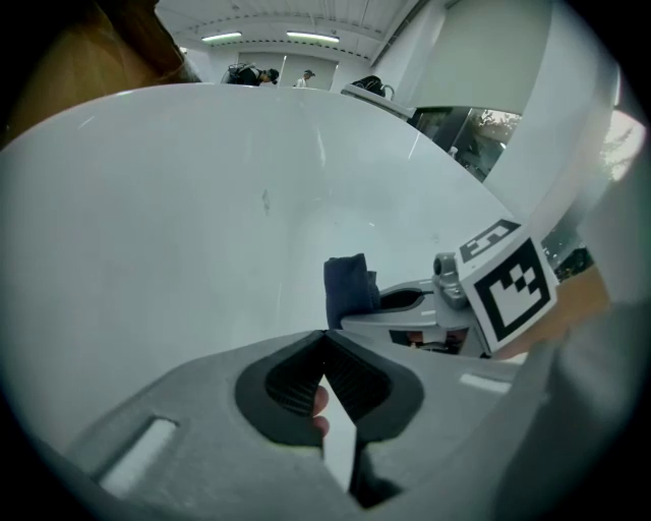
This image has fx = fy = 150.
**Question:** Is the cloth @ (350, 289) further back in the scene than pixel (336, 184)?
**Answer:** no

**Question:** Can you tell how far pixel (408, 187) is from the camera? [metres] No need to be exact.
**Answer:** 0.57 metres

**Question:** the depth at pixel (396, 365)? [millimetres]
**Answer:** 57 millimetres

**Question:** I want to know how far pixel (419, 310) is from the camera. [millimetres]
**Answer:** 128 millimetres

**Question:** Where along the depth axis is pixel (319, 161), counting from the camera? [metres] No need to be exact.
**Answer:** 0.67 metres

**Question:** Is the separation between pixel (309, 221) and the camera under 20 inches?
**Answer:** no

